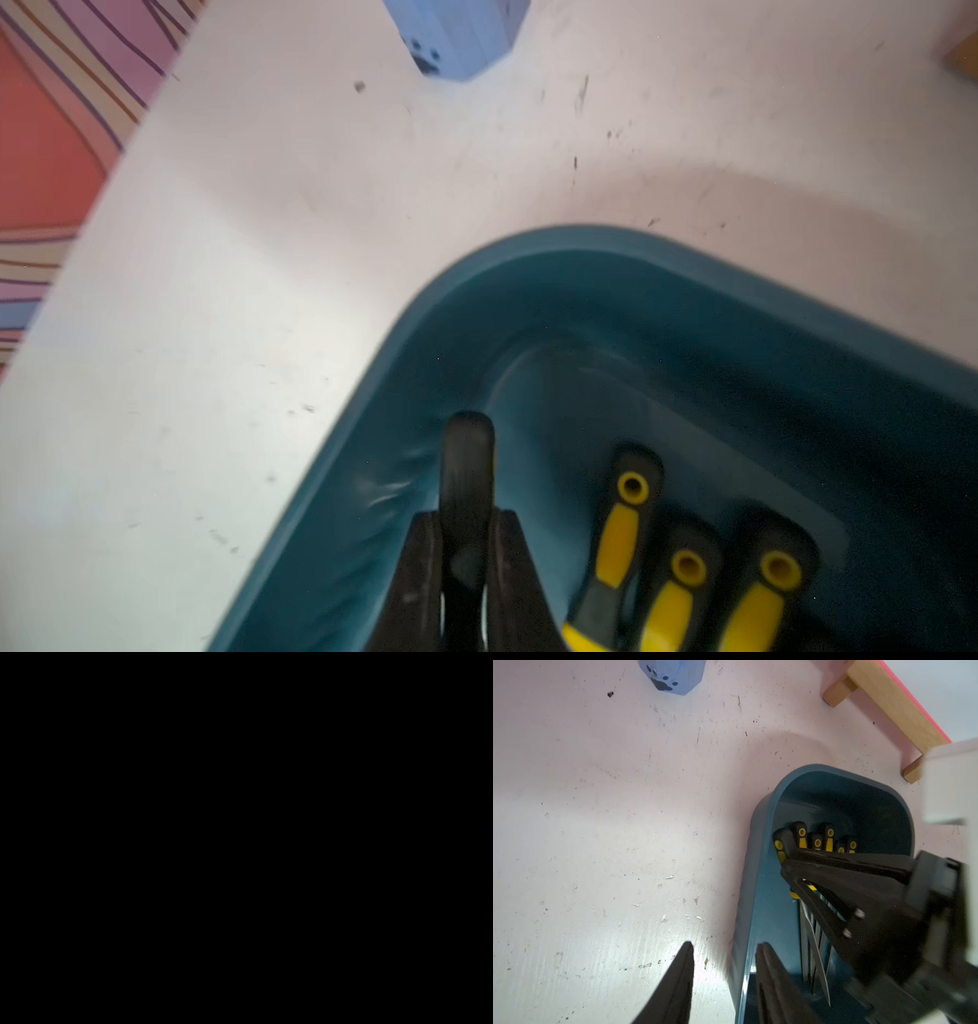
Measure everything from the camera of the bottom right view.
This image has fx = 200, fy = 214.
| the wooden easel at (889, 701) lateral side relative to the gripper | right |
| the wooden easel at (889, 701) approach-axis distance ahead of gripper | 18cm |
